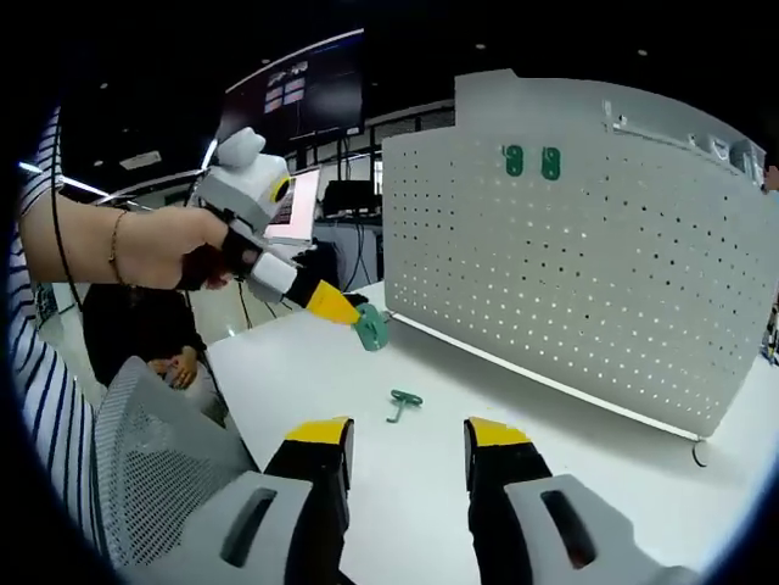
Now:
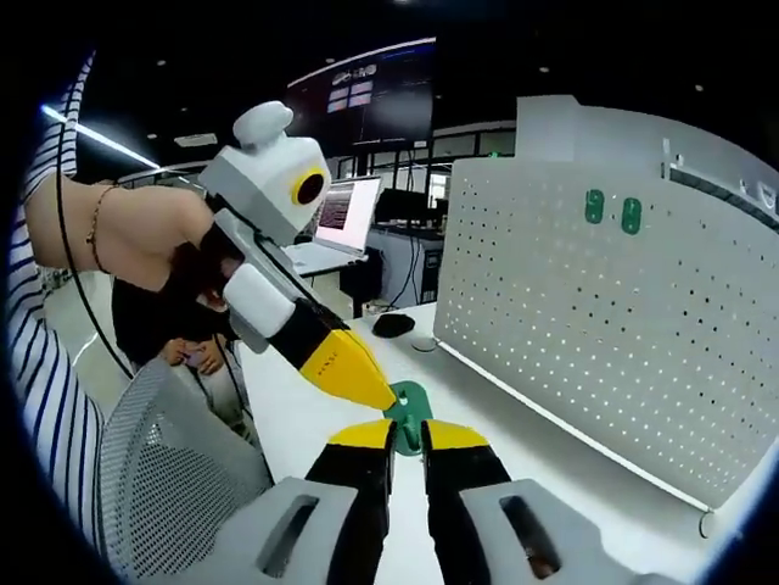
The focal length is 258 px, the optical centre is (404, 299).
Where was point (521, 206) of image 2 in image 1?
[449, 171]
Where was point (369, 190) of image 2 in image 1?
[309, 182]
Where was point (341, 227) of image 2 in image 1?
[287, 221]
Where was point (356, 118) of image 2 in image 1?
[291, 115]
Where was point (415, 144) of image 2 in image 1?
[348, 131]
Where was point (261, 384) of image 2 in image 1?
[231, 378]
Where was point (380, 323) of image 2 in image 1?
hidden
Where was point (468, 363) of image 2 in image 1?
[423, 329]
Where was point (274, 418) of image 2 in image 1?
[247, 406]
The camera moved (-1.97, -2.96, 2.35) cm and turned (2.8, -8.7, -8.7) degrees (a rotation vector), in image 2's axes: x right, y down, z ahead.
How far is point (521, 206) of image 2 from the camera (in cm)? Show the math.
In image 1: (449, 171)
Lens distortion: too large to triangulate
Estimated depth ≈ 33.5 cm
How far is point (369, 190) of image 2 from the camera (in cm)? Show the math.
In image 1: (309, 182)
Lens distortion: too large to triangulate
Estimated depth ≈ 69.8 cm
